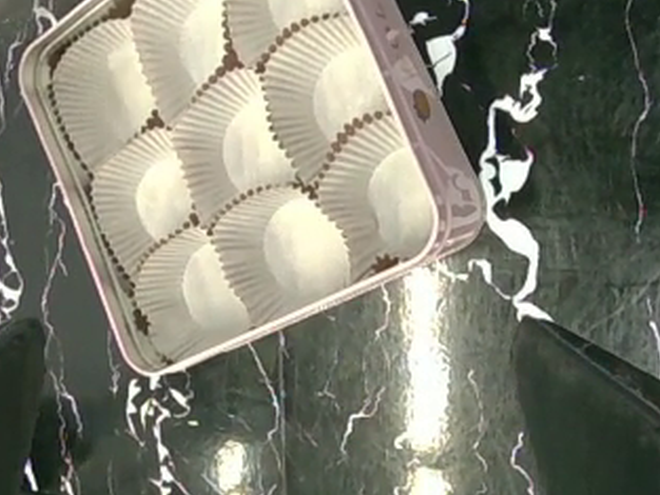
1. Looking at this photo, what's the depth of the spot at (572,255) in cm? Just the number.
35.6
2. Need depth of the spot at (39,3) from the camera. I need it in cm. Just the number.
48.1
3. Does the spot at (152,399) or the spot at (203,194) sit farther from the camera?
spot at (152,399)
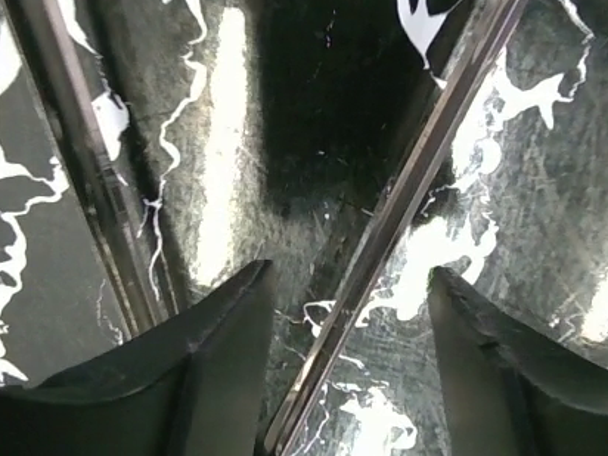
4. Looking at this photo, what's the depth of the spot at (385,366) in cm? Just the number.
18.9
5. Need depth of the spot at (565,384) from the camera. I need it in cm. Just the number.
7.2
